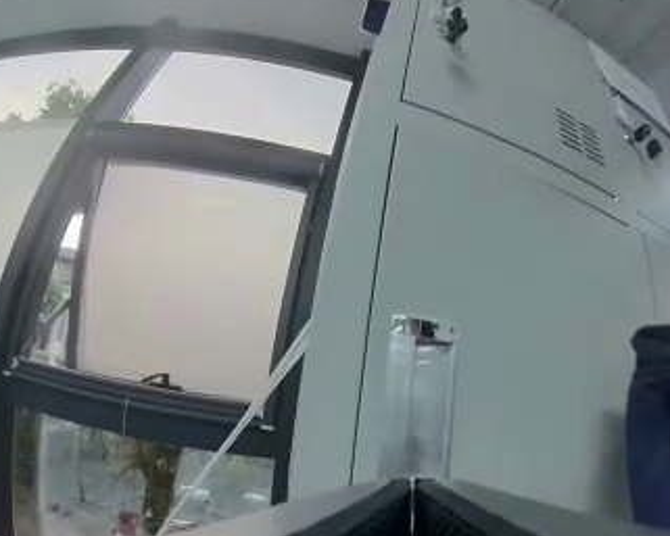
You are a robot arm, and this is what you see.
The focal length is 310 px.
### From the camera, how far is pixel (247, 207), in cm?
113.4 centimetres.

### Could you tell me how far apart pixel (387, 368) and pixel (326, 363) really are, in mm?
33 millimetres.

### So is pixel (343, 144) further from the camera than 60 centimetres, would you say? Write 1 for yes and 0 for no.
1

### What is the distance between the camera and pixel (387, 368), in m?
0.163 metres.

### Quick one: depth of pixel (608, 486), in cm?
14.2 centimetres.

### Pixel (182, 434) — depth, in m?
0.730 metres.

